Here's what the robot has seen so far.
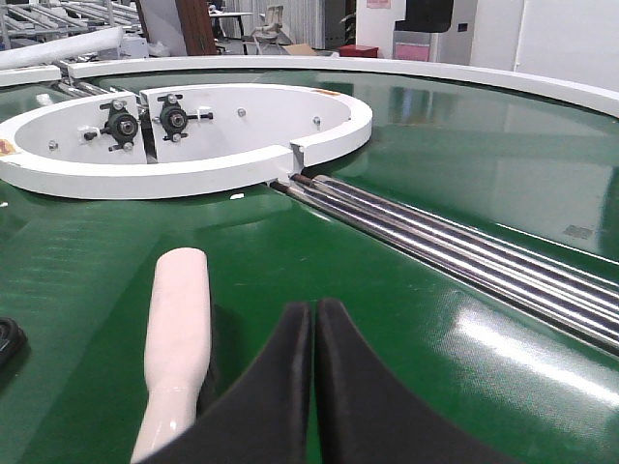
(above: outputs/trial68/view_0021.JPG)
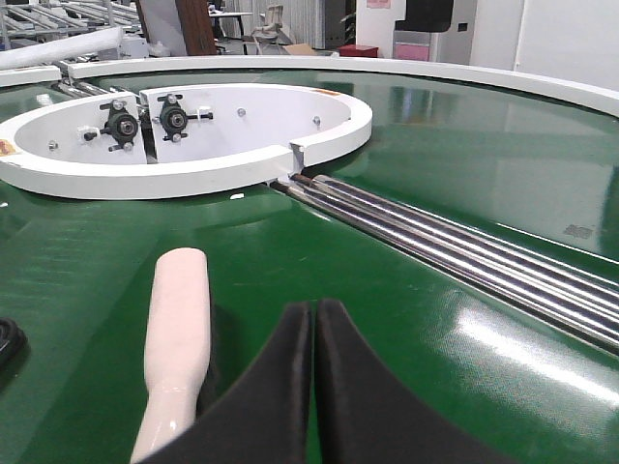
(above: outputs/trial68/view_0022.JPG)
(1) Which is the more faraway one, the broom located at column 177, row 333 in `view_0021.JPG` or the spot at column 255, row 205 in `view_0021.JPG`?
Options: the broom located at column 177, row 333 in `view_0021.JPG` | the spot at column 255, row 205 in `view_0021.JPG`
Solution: the spot at column 255, row 205 in `view_0021.JPG`
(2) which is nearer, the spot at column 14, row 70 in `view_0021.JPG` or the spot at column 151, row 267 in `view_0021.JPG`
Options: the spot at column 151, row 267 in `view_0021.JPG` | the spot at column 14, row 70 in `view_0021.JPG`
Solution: the spot at column 151, row 267 in `view_0021.JPG`
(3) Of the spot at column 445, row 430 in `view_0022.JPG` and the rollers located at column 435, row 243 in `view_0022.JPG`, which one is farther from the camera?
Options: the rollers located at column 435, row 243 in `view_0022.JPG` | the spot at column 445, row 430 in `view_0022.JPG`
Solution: the rollers located at column 435, row 243 in `view_0022.JPG`
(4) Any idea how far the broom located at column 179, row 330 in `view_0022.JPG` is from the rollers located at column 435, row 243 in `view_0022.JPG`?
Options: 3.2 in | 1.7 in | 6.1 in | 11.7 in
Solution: 11.7 in
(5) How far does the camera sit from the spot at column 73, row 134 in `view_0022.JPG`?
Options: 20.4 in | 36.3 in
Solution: 36.3 in
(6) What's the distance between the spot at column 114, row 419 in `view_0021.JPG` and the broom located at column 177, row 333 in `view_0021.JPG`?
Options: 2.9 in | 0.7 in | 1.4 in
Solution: 2.9 in
